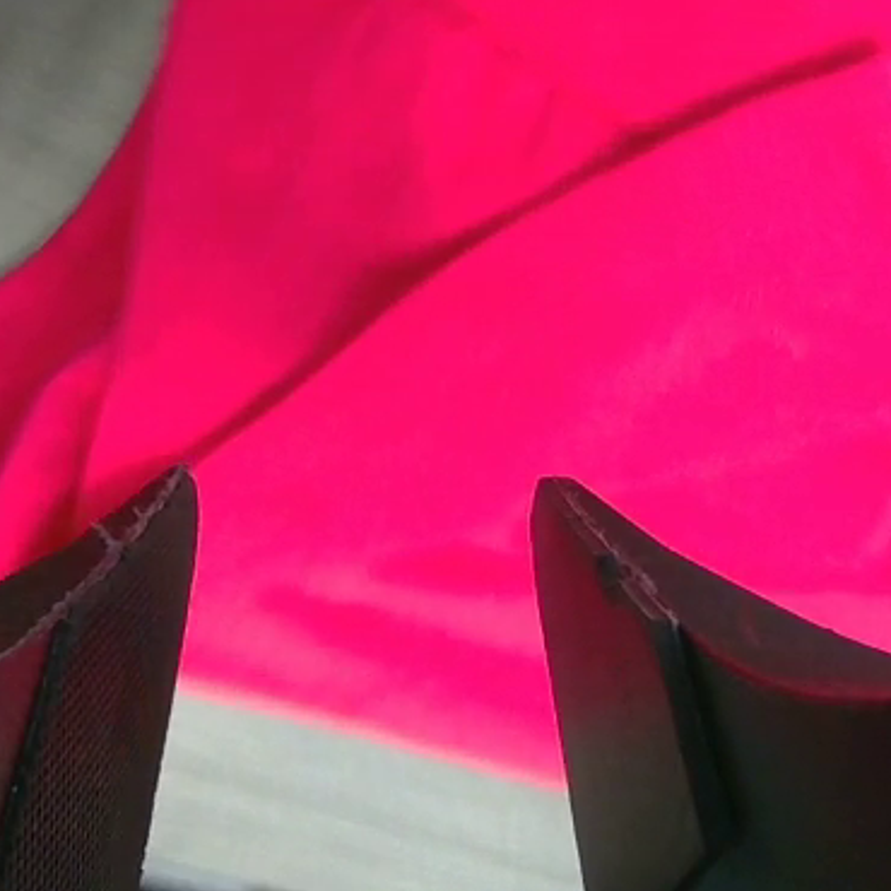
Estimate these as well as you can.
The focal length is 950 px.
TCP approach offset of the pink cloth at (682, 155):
2.9 in
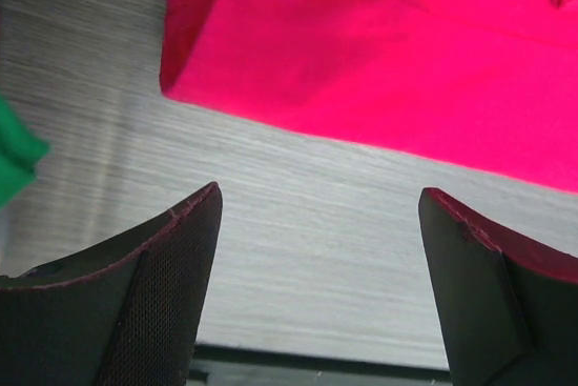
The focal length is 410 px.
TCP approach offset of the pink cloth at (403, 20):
2.9 in
